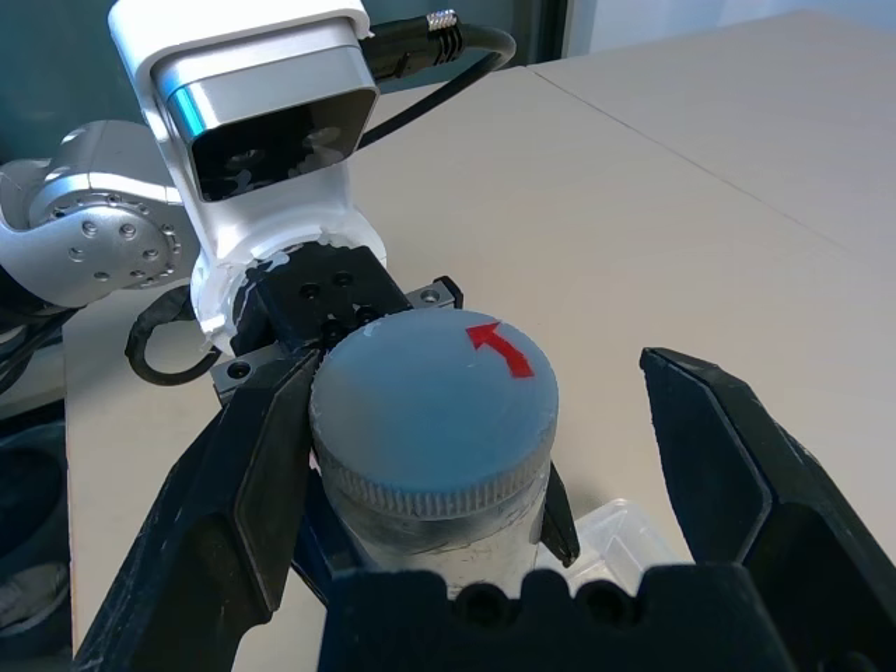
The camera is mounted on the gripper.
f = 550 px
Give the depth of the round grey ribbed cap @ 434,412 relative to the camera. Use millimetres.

~110mm

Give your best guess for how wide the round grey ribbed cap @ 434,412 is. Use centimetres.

~4.9cm

